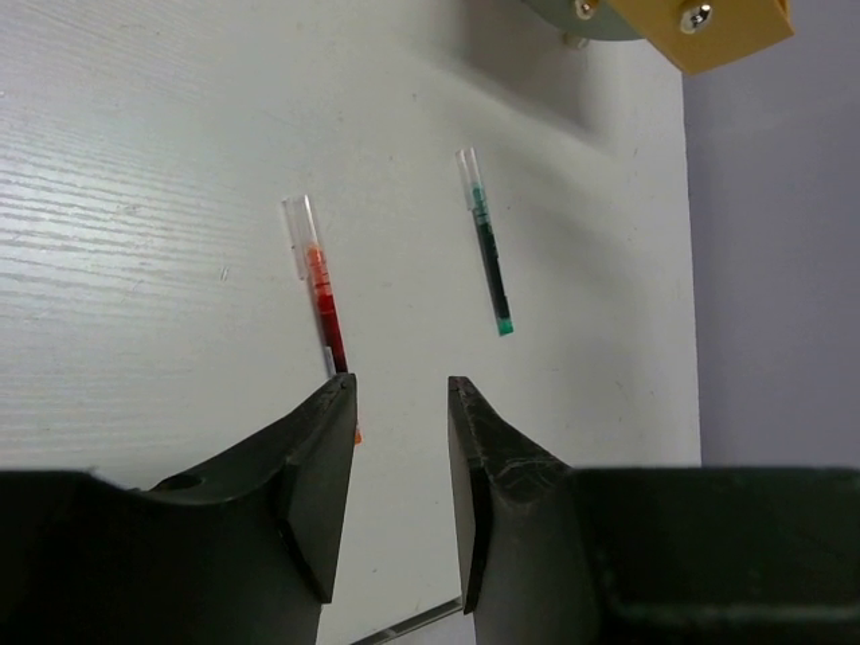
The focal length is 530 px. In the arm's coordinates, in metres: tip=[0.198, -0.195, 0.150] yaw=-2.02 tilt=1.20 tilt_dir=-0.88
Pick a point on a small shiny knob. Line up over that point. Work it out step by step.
Small shiny knob: at (696, 23)
Spot straight below the gripper: (193, 388)
Gap right in the image ~ 0.264 m
Gap up in the image ~ 0.249 m
Image right, in the arm's axes = (cos(yaw), sin(yaw)) = (cos(-2.02), sin(-2.02)) = (-0.434, -0.901)
Image up, in the arm's axes = (-sin(yaw), cos(yaw)) = (0.901, -0.434)
Move = gap right * image right + gap up * image up = 0.264 * (-0.434, -0.901) + 0.249 * (0.901, -0.434) = (0.110, -0.346) m
Target = tip + move = (0.198, -0.195) + (0.110, -0.346) = (0.308, -0.541) m
Length of the move = sqrt(0.110**2 + (-0.346)**2) = 0.363 m
Lined up before moving (within 0.02 m)? 0.363 >= 0.02, so no
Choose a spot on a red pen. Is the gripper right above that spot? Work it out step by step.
Red pen: at (309, 251)
Spot straight below the gripper: (193, 388)
Gap right in the image ~ 0.057 m
Gap up in the image ~ 0.075 m
Image right, in the arm's axes = (cos(yaw), sin(yaw)) = (cos(-2.02), sin(-2.02)) = (-0.434, -0.901)
Image up, in the arm's axes = (-sin(yaw), cos(yaw)) = (0.901, -0.434)
Move = gap right * image right + gap up * image up = 0.057 * (-0.434, -0.901) + 0.075 * (0.901, -0.434) = (0.043, -0.084) m
Target = tip + move = (0.198, -0.195) + (0.043, -0.084) = (0.241, -0.279) m
Length of the move = sqrt(0.043**2 + (-0.084)**2) = 0.094 m
Lined up (within 0.02 m)? 0.094 >= 0.02, so no
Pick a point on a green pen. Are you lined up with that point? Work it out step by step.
Green pen: at (466, 160)
Spot straight below the gripper: (193, 388)
Gap right in the image ~ 0.188 m
Gap up in the image ~ 0.169 m
Image right, in the arm's axes = (cos(yaw), sin(yaw)) = (cos(-2.02), sin(-2.02)) = (-0.434, -0.901)
Image up, in the arm's axes = (-sin(yaw), cos(yaw)) = (0.901, -0.434)
Move = gap right * image right + gap up * image up = 0.188 * (-0.434, -0.901) + 0.169 * (0.901, -0.434) = (0.071, -0.243) m
Target = tip + move = (0.198, -0.195) + (0.071, -0.243) = (0.269, -0.438) m
Length of the move = sqrt(0.071**2 + (-0.243)**2) = 0.253 m
Lined up (within 0.02 m)? 0.253 >= 0.02, so no
